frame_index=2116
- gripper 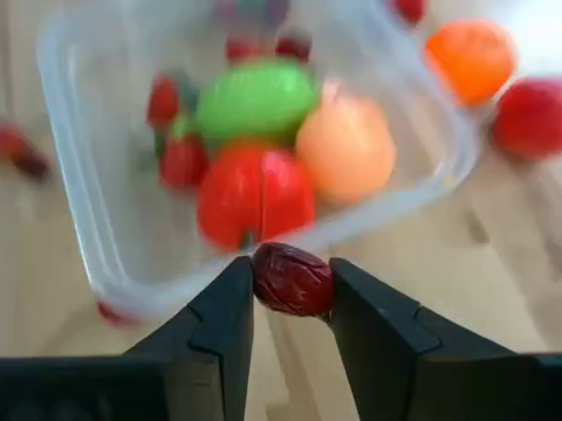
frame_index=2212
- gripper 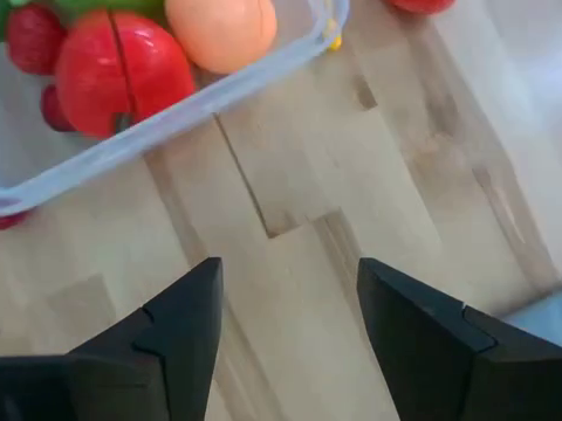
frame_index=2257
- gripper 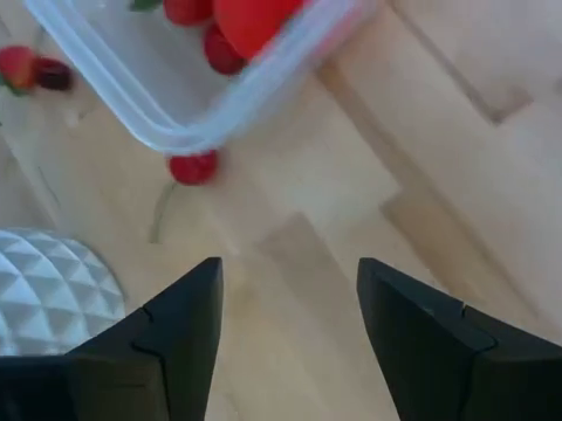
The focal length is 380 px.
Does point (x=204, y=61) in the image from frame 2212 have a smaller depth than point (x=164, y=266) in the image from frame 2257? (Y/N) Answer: Y
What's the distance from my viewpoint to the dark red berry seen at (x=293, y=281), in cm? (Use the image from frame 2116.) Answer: approximately 9.8 centimeters
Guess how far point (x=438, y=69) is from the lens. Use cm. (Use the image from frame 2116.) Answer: approximately 22.3 centimeters
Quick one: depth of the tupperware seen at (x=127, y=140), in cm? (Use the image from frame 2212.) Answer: approximately 13.3 centimeters
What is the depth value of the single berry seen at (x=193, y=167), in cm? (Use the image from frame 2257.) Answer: approximately 18.1 centimeters
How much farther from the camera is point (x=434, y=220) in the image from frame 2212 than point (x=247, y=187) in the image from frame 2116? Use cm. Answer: 4.3 centimeters
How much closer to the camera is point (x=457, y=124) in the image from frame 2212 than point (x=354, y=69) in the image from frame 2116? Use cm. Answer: 3.9 centimeters
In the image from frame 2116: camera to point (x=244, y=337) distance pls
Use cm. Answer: approximately 7.5 centimeters
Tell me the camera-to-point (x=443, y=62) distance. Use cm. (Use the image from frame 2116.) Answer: approximately 22.1 centimeters
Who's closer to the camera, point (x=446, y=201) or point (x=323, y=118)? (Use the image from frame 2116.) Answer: point (x=323, y=118)
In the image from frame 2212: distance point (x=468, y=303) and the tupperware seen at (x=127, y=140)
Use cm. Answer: approximately 19.5 centimeters
